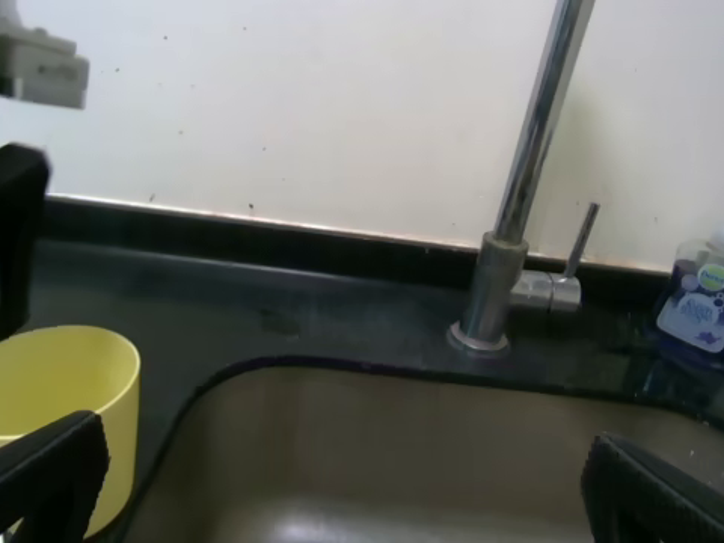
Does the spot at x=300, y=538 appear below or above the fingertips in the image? Below.
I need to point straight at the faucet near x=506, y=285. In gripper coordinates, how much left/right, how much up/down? 12.5 cm right / 12.2 cm down.
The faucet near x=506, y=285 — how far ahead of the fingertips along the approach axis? 27.7 cm.
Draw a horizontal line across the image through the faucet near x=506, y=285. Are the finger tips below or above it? Below.
